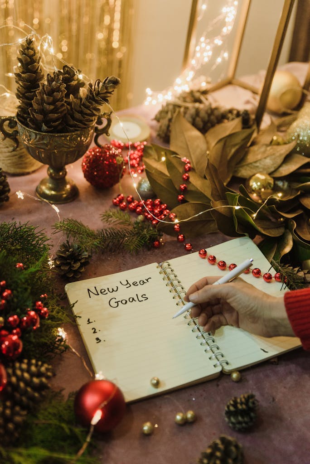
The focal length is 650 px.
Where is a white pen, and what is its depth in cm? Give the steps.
Pixel: (219, 281)
Edge pixels: (172, 318), (252, 259)
Apparent span = sqrt((252 - 172)^2 + (318 - 259)^2) = 99 px
True span: about 13.3 cm
Distance = focal length * true span / apparent span = 650 * 13.3 / 99 = 87.3 cm
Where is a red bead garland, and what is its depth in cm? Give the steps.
Pixel: (233, 266)
Edge pixels: (198, 253), (285, 282)
Apparent span = sqrt((285 - 198)^2 + (282 - 253)^2) = 92 px
True span: about 13.4 cm
Distance = focal length * true span / apparent span = 650 * 13.4 / 92 = 94.7 cm
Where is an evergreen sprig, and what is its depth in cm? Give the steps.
Pixel: (110, 235)
Edge pixels: (54, 231), (157, 235)
Apparent span = sqrt((157 - 54)^2 + (235 - 231)^2) = 103 px
True span: about 15.9 cm
Distance = focal length * true span / apparent span = 650 * 15.9 / 103 = 100.3 cm
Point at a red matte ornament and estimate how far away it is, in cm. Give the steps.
Pixel: (100, 402)
Edge pixels: (76, 393), (123, 416)
Apparent span = sqrt((123 - 76)^2 + (416 - 393)^2) = 52 px
True span: about 6.0 cm
Distance = focal length * true span / apparent span = 650 * 6.0 / 52 = 75.0 cm
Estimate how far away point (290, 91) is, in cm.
130.5
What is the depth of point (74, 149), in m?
0.99
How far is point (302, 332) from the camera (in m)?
0.84
